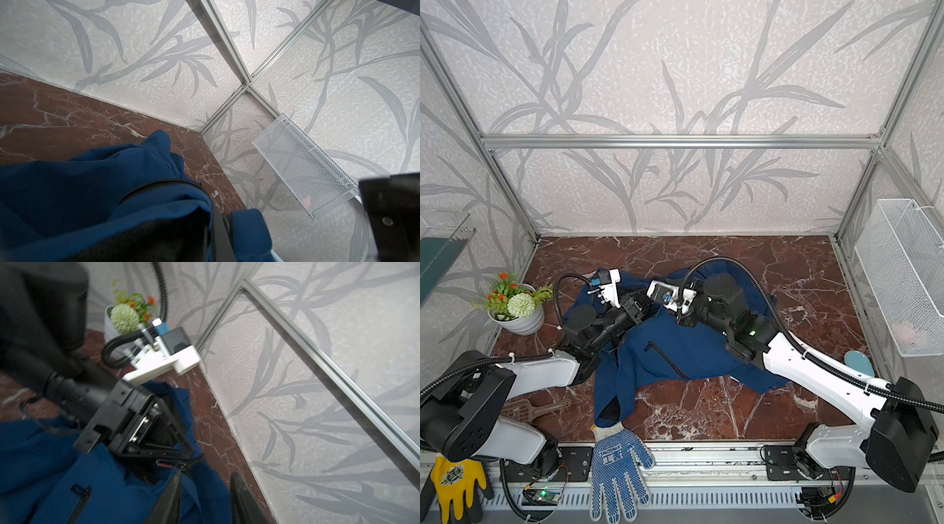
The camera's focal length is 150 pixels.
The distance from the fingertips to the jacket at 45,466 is 11.5 inches.
